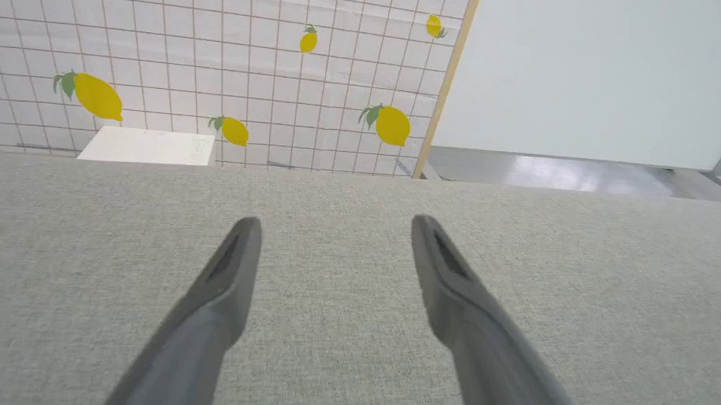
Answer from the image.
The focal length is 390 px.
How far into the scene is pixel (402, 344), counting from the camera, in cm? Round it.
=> 19 cm
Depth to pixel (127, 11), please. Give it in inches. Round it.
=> 24 in
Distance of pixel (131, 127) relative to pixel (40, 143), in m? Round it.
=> 0.20 m
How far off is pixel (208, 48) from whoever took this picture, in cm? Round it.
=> 68 cm
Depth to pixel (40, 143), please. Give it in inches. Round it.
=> 28 in
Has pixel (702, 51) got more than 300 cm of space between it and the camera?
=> no
